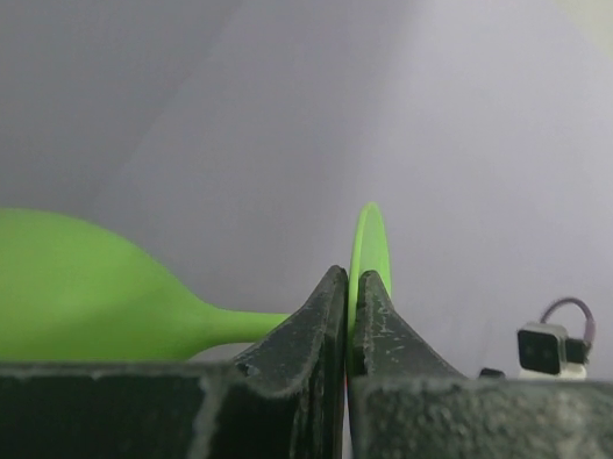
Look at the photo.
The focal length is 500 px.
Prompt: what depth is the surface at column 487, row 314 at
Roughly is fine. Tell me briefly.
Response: The surface at column 487, row 314 sits about 81 cm away.

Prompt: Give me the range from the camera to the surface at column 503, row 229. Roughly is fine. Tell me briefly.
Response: Close to 78 cm.

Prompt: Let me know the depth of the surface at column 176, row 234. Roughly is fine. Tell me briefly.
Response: About 89 cm.

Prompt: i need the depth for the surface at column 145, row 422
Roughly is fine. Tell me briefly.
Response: Close to 3 cm.

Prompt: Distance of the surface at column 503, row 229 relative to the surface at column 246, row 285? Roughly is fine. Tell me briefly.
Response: My estimate is 44 cm.

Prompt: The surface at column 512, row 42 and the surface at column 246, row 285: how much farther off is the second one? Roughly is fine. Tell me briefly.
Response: Depth difference is 17 cm.

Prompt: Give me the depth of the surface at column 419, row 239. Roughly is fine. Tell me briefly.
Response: Maybe 81 cm.

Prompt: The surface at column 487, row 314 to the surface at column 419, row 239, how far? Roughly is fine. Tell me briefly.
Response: They're about 17 cm apart.

